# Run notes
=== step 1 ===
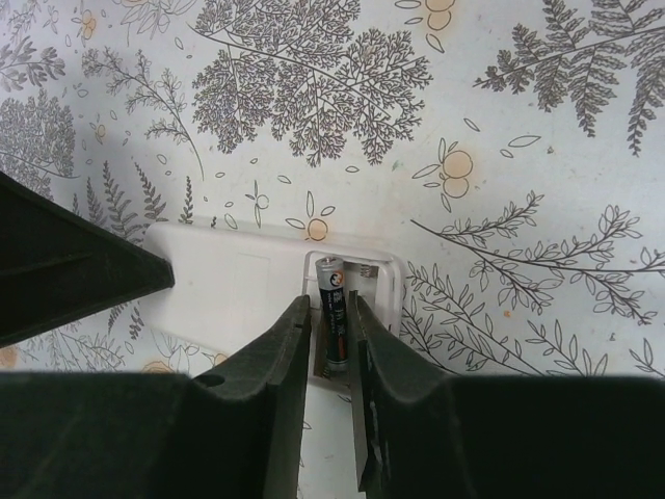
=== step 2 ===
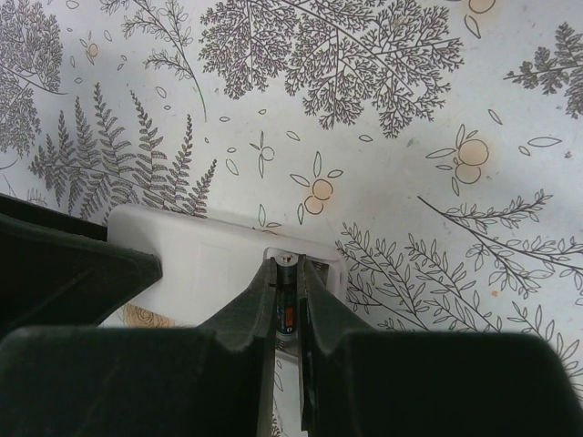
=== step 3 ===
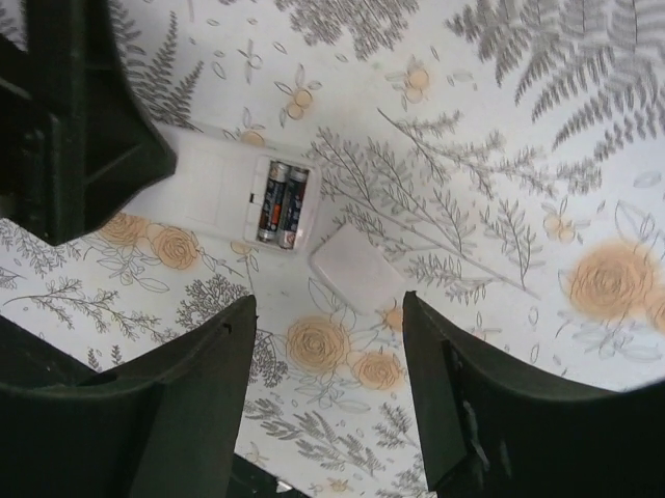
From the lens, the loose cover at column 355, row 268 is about 0.24 m away.
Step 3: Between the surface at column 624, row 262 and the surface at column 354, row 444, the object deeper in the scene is the surface at column 354, row 444.
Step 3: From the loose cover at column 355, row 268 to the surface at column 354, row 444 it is 0.13 m.
